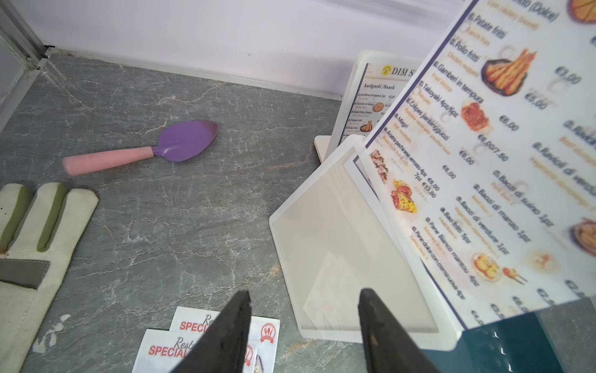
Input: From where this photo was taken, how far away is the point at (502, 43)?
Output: 12.5 centimeters
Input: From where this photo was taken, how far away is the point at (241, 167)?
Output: 38.7 centimeters
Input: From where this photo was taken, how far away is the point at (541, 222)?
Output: 11.5 centimeters
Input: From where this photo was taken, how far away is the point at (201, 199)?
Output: 34.6 centimeters
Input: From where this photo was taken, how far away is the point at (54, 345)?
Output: 24.1 centimeters
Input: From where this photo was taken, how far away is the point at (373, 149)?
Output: 18.4 centimeters
